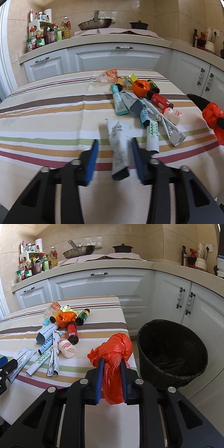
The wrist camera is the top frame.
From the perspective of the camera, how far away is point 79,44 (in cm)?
56.7

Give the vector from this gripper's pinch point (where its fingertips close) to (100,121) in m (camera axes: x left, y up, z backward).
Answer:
(0.025, 0.023, -0.063)

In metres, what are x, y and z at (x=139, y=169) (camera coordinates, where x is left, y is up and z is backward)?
(-0.022, -0.047, -0.076)

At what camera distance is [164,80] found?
35.3 centimetres

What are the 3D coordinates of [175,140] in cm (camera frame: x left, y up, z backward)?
(-9.9, -4.3, -14.1)

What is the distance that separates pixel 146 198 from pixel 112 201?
0.040m

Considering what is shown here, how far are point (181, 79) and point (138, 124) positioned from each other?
72.9 centimetres

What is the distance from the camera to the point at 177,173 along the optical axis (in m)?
0.061

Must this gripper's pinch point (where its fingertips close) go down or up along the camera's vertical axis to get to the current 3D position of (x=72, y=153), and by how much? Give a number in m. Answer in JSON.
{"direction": "down", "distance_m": 0.021}

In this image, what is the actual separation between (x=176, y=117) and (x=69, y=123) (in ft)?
0.654

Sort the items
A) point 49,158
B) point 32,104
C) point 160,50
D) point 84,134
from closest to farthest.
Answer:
1. point 49,158
2. point 84,134
3. point 32,104
4. point 160,50

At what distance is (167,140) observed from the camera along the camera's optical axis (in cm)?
15.3

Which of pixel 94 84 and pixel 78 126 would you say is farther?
pixel 94 84

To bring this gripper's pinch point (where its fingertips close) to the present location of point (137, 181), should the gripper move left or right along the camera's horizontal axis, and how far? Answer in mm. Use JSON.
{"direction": "right", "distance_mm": 28}

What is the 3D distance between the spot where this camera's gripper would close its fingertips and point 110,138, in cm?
1.8

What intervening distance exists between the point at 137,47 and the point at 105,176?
2.573 ft

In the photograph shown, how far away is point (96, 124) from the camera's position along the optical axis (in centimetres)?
18.4

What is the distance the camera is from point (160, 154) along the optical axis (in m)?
0.133

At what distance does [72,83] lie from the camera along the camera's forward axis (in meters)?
0.338

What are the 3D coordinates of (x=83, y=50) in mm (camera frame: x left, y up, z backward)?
(197, 419, -612)

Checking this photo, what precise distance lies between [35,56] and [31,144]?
73.5 centimetres

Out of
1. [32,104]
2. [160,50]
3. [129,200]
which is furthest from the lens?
[160,50]

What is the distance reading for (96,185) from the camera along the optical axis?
0.104 m

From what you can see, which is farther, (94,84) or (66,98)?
(94,84)

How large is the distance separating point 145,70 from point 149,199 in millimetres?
491

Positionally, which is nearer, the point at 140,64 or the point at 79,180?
the point at 79,180

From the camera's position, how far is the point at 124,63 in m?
0.717
